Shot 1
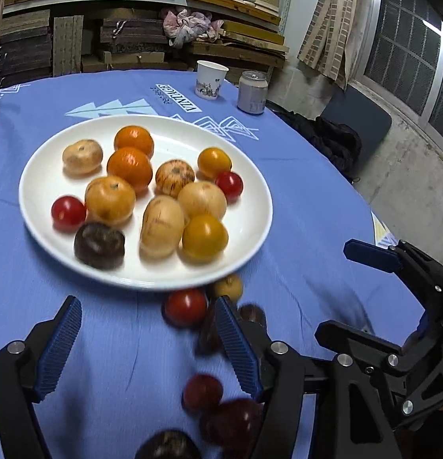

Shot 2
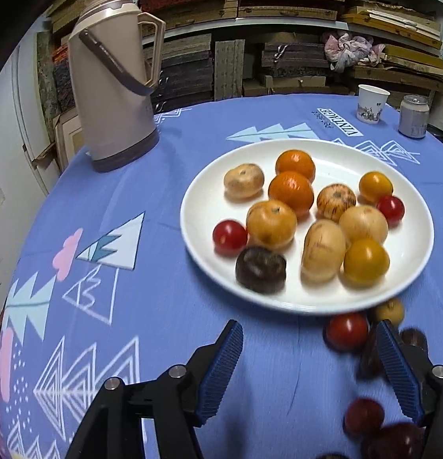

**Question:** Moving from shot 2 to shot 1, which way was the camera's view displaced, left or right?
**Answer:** right

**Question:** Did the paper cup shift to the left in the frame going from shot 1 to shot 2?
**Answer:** no

